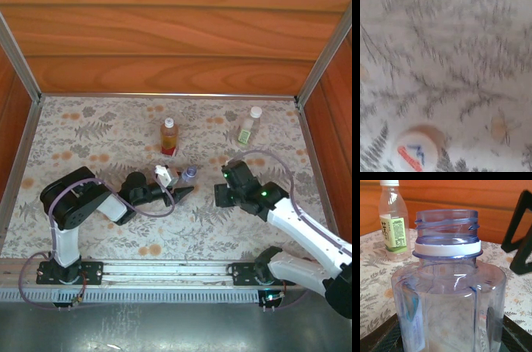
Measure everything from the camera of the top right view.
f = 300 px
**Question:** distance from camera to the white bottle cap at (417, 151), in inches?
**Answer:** around 7.7 in

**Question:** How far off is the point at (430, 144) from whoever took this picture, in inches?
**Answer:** around 7.8 in

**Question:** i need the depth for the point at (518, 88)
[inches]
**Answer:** around 8.7 in

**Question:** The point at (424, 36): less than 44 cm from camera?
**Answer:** yes

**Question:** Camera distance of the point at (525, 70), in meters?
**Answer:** around 0.224 m

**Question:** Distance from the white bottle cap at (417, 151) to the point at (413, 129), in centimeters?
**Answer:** around 2.0 cm

